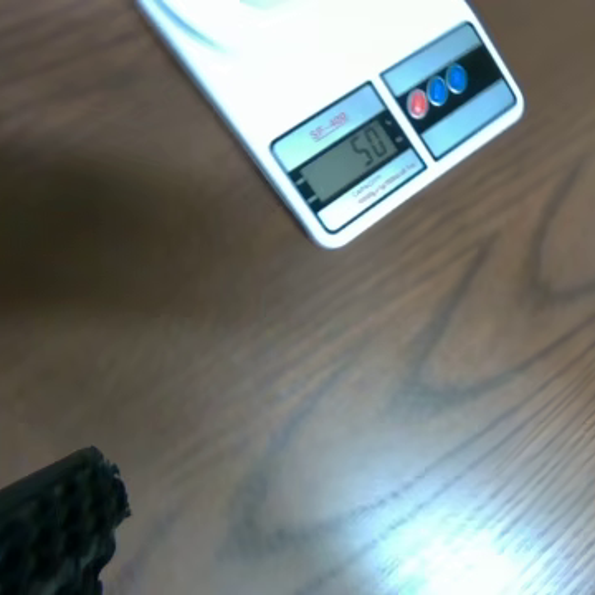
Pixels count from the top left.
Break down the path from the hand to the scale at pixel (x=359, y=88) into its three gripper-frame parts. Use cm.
left 0.9 / up 4.7 / forward 23.0
